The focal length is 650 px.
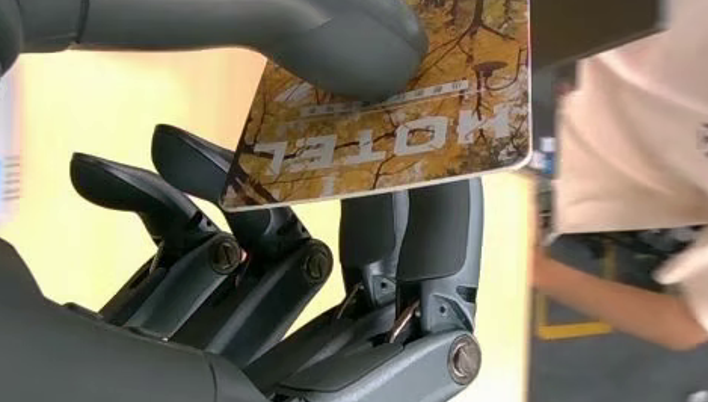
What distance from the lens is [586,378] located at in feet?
7.815

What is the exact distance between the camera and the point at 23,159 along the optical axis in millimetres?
350

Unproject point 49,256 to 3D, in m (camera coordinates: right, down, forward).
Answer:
(-0.158, 0.029, 0.354)

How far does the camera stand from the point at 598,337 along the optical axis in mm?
2459

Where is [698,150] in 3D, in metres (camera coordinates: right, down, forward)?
(0.482, -0.071, 0.869)

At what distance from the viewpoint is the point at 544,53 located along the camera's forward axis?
0.405 m

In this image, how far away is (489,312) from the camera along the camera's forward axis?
0.622 m

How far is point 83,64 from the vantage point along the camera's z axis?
37.8 cm

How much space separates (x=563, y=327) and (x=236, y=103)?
206.6 cm

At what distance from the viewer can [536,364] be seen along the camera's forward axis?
7.118ft

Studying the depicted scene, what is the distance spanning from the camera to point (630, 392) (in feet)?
8.574

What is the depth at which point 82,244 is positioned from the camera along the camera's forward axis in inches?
14.44

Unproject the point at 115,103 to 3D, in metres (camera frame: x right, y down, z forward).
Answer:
(-0.135, -0.055, 0.389)
